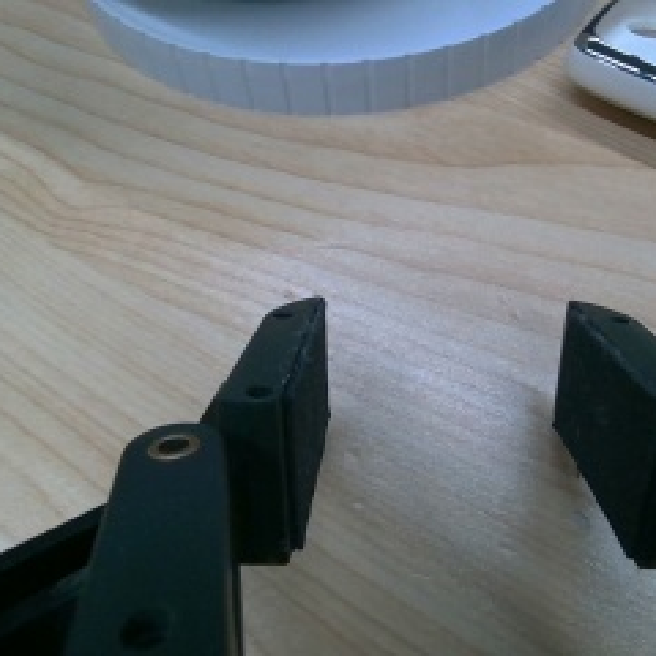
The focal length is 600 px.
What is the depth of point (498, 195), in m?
0.14
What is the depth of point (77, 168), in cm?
14.7
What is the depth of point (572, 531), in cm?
10.2
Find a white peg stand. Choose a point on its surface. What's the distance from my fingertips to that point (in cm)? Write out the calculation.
Where the fingertips would meet: at (442, 362), depth ≈ 11.2 cm
White peg stand: at (269, 56), depth ≈ 14.5 cm
Forward = object depth - fingertip depth = 14.5 - 11.2 = 3.3 cm
Right of the fingertips ≈ -4.0 cm
Down from the fingertips ≈ -7.3 cm
Total distance = √(forward² + right² + down²) = √(3.3² + (-4.0)² + (-7.3)²) = 9.0 cm
